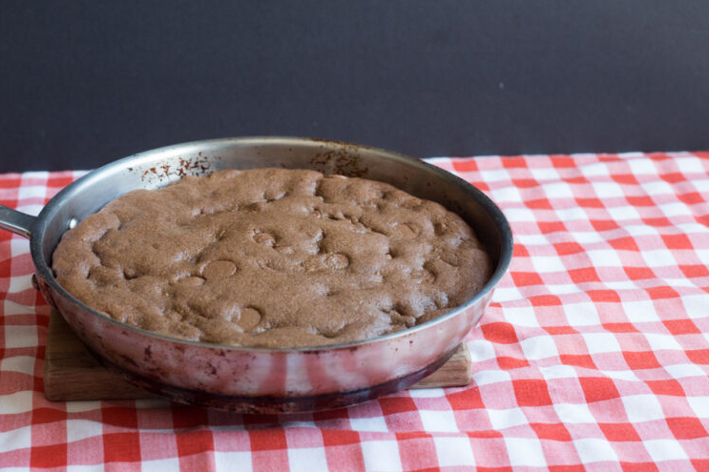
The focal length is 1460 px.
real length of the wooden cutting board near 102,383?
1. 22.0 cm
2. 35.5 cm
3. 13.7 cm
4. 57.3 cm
1. 22.0 cm
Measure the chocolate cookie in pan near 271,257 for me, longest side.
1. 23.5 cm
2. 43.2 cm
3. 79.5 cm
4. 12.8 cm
1. 23.5 cm
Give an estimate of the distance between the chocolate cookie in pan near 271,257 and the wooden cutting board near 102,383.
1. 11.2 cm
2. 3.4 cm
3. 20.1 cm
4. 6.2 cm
1. 11.2 cm
